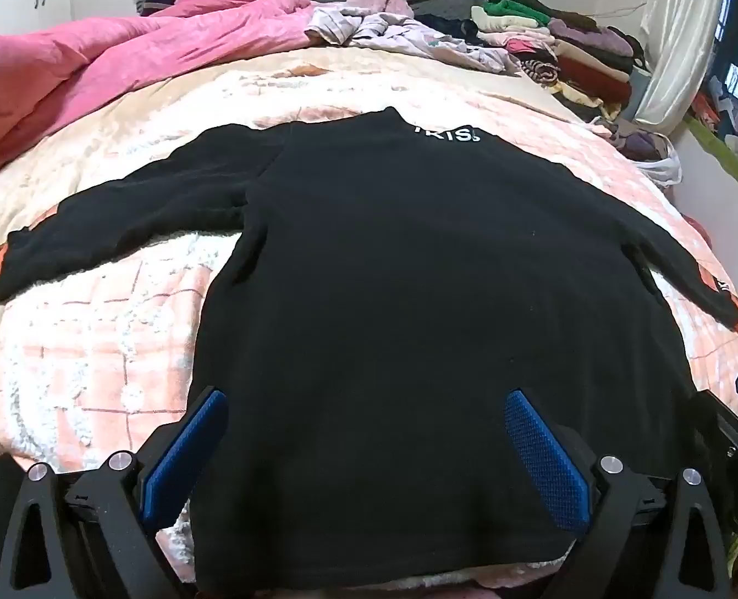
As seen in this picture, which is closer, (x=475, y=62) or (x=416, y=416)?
(x=416, y=416)

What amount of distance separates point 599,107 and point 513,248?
184.4cm

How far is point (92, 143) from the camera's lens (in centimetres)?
33.6

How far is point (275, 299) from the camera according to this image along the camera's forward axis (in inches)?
7.45

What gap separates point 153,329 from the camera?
17.7 cm

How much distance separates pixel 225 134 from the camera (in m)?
0.291

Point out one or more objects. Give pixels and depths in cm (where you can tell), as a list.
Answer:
- black sweater (419, 306): 20.8 cm
- pink quilt (62, 76)
- bed (89, 345): 16.4 cm

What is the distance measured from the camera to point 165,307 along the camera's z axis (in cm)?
18.5

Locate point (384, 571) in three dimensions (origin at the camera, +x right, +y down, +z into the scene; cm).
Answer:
(0.8, 12.9, 12.3)

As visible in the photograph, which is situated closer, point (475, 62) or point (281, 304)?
point (281, 304)

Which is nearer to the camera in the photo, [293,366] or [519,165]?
[293,366]

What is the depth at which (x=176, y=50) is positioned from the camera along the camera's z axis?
567 mm

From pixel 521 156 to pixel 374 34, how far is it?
0.808 meters

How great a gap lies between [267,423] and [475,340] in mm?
130

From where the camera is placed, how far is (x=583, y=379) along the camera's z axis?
0.191 meters

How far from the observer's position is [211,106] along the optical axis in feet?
1.348

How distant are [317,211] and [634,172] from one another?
2.319 ft

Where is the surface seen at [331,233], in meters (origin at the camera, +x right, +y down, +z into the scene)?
(-0.026, -0.046, 0.232)
